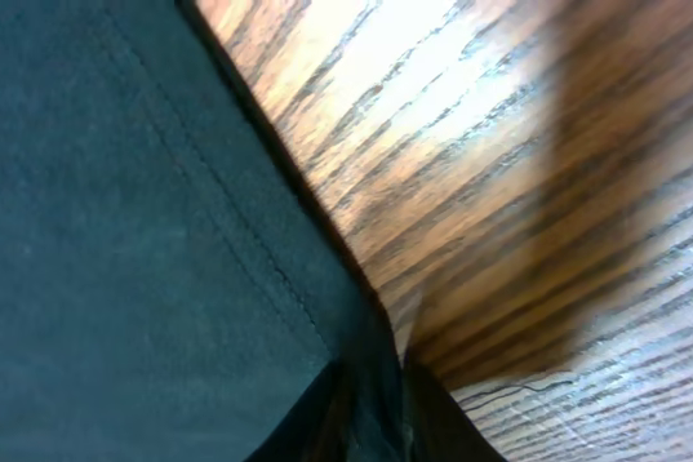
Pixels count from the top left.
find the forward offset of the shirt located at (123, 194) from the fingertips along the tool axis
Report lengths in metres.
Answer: 0.009 m
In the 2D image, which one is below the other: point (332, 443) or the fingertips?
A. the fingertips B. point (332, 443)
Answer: B. point (332, 443)
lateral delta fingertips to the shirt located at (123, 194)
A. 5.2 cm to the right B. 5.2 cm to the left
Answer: B. 5.2 cm to the left
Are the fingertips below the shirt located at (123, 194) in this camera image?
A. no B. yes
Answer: B. yes
